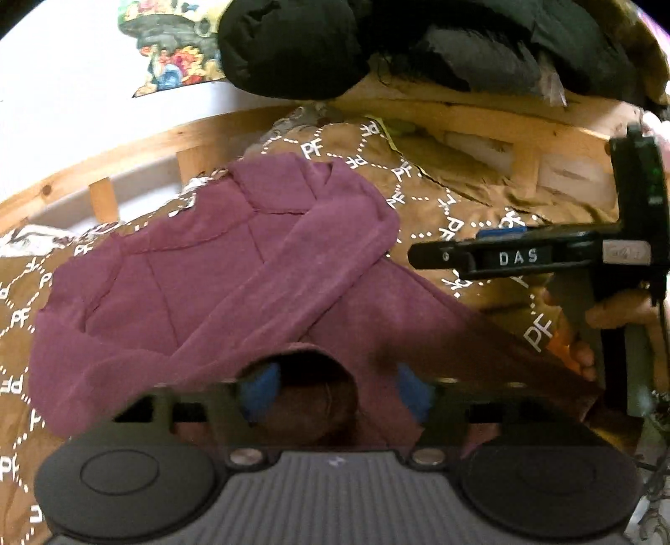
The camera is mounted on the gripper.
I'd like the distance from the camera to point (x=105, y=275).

Around 12.0 inches

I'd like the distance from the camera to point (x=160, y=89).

Around 18.4 inches

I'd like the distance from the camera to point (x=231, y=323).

Around 11.0 inches

